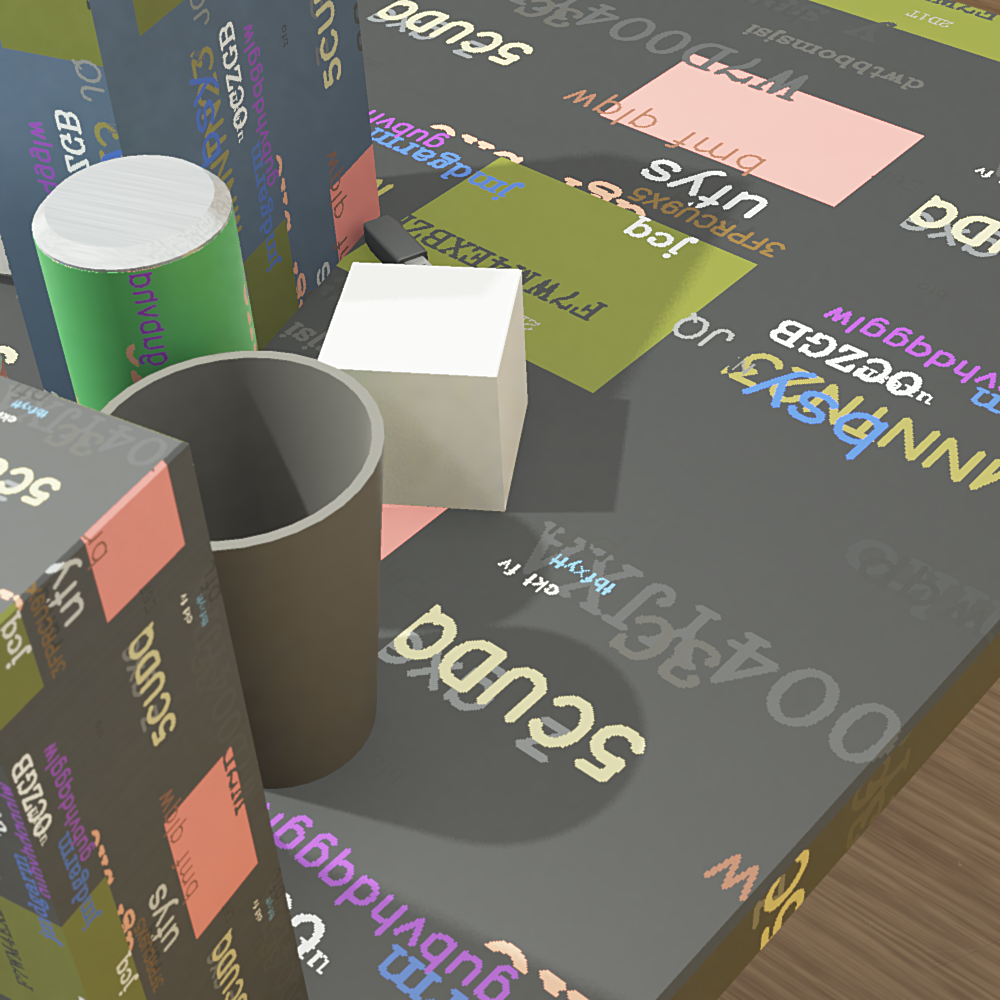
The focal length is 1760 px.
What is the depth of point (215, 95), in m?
0.567
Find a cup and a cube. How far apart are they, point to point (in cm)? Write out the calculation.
Cup: at (299, 574), depth ≈ 42.5 cm
Cube: at (438, 376), depth ≈ 53.4 cm
Difference in the image plane ≈ 6.3 cm
Depth difference = 53.4 - 42.5 = 10.9 cm
Total distance = √(difference in the image plane² + depth difference²) = √(6.3² + 10.9²) = 12.6 cm
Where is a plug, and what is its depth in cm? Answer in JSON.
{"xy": [393, 243], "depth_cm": 66.7}
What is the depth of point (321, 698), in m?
0.464
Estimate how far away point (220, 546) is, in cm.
41.2
